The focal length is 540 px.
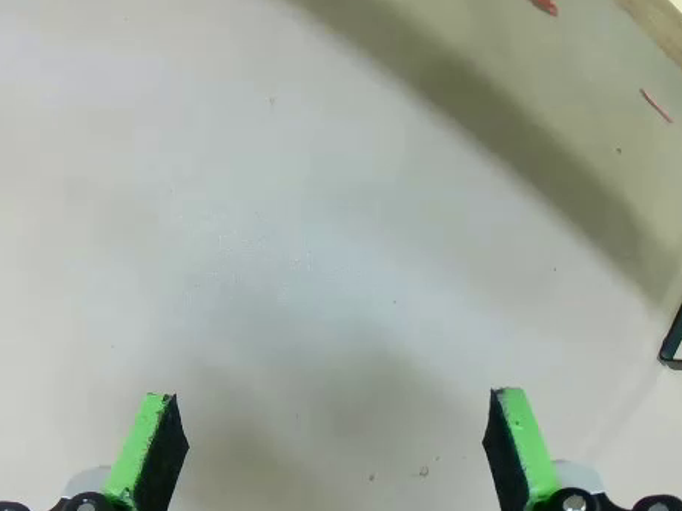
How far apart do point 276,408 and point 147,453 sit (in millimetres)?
132

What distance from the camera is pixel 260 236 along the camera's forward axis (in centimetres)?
24.0

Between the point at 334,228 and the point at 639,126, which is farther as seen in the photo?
the point at 639,126

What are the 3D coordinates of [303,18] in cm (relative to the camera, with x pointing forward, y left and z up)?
(25.2, 1.9, 12.0)

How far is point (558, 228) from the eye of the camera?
26.3cm

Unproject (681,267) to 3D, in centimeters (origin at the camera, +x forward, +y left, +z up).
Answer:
(27.6, -20.4, -0.7)

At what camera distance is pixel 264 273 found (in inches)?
9.40

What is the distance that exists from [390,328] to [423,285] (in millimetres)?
26

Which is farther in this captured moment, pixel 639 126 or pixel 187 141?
pixel 639 126

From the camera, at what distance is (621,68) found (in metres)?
0.281

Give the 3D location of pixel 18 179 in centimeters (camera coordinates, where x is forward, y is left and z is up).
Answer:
(22.4, 15.6, 3.7)

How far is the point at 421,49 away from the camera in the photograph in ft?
0.854

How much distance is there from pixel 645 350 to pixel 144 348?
265mm

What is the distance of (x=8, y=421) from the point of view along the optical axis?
0.213m

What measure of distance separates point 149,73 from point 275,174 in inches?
3.19

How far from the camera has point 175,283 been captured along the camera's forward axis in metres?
0.232

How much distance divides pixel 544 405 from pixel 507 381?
1.04 inches

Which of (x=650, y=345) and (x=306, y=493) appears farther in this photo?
(x=650, y=345)

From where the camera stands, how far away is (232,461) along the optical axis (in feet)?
0.751

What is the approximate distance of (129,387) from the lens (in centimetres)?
22.5

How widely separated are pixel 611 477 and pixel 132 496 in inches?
10.48
